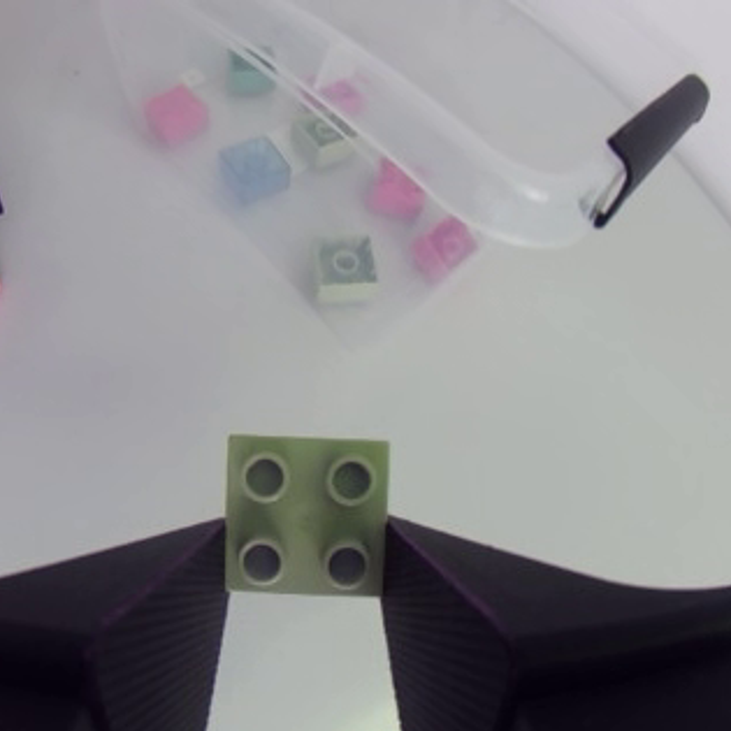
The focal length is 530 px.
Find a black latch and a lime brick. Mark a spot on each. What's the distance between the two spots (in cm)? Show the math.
Black latch: at (646, 126), depth: about 11.9 cm
Lime brick: at (312, 511), depth: about 9.9 cm
Offset in the image plane: about 14.2 cm
Depth offset = 11.9 - 9.9 = 2.0 cm
Straight-line distance = sqrt(offset in the image plane^2 + depth offset^2) = sqrt(14.2^2 + 2.0^2) = 14.3 cm
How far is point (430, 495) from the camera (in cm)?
26.4
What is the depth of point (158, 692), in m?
0.058
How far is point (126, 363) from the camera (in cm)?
26.3
